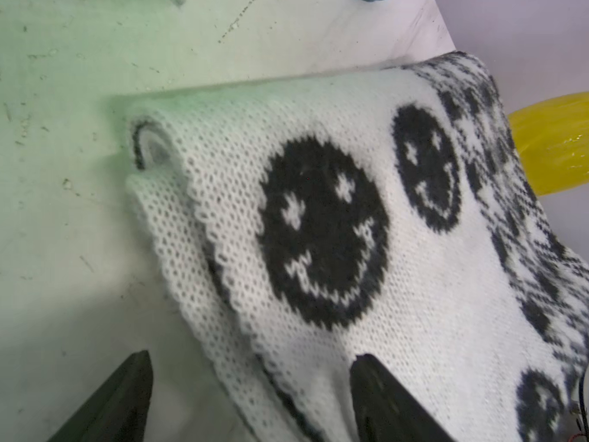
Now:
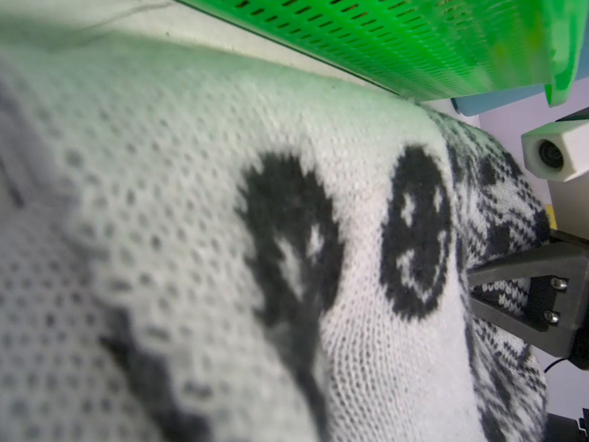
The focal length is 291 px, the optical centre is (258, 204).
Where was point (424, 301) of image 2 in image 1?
moved
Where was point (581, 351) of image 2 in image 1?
out of view
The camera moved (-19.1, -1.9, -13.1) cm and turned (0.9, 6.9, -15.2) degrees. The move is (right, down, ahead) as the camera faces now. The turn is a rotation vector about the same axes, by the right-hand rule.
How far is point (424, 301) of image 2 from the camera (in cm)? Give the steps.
In image 1: it moved, so can't triangulate
Depth ≈ 12.1 cm
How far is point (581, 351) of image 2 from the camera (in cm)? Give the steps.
In image 1: out of view, so can't triangulate
Depth ≈ 18.4 cm
